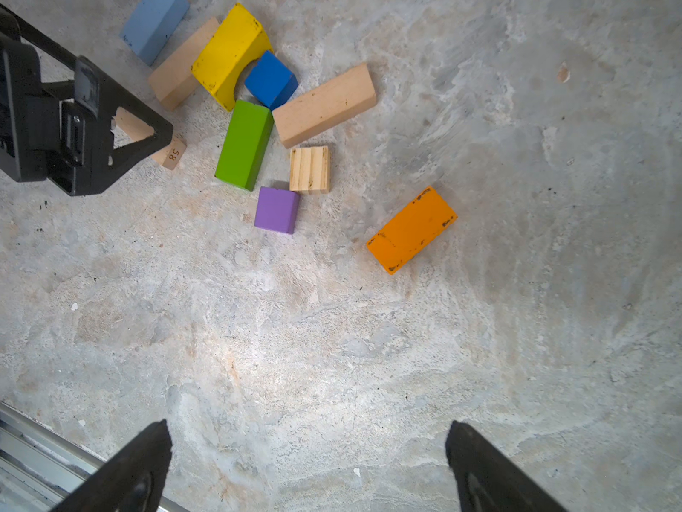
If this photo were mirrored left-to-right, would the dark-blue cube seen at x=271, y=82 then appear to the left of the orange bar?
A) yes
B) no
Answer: B)
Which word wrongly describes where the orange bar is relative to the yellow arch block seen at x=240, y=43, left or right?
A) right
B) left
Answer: B)
